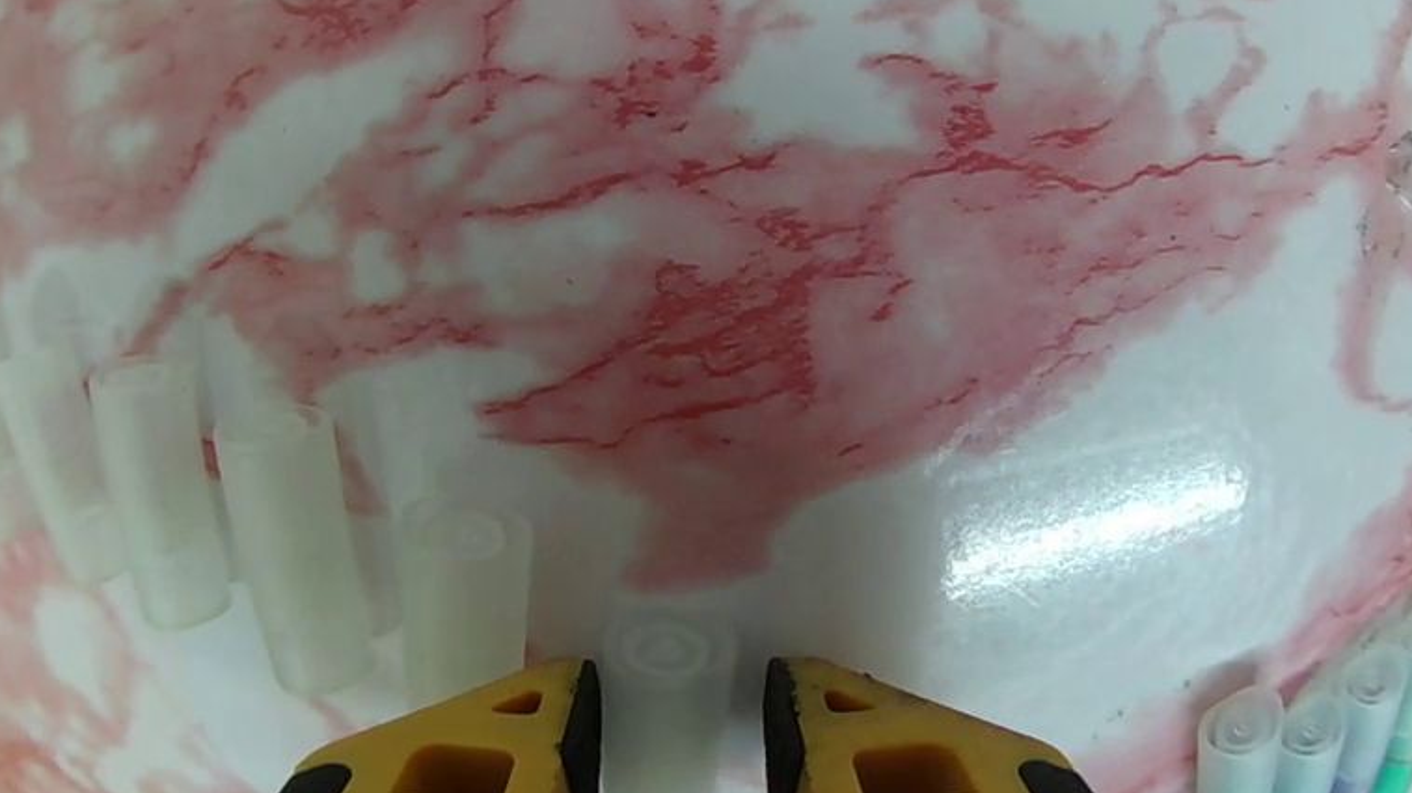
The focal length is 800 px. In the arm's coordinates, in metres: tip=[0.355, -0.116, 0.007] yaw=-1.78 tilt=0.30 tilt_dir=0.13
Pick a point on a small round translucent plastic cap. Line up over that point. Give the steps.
Small round translucent plastic cap: pixel (1241, 726)
Spot straight below the gripper: (704, 682)
Offset right in the picture ≈ 0.088 m
Offset up in the picture ≈ -0.019 m
Picture right, in the arm's axes = (cos(yaw), sin(yaw)) = (cos(-1.78), sin(-1.78)) = (-0.208, -0.978)
Picture up, in the arm's axes = (-sin(yaw), cos(yaw)) = (0.978, -0.208)
Move = offset right * picture right + offset up * picture up = 0.088 * (-0.208, -0.978) + (-0.019) * (0.978, -0.208) = (-0.037, -0.082) m
New position = tip + move = (0.355, -0.116) + (-0.037, -0.082) = (0.318, -0.198) m
Length of the move = sqrt((-0.037)^2 + (-0.082)^2) = 0.090 m
Lined up before moving (within 0.02 m)? 0.090 >= 0.02, so no
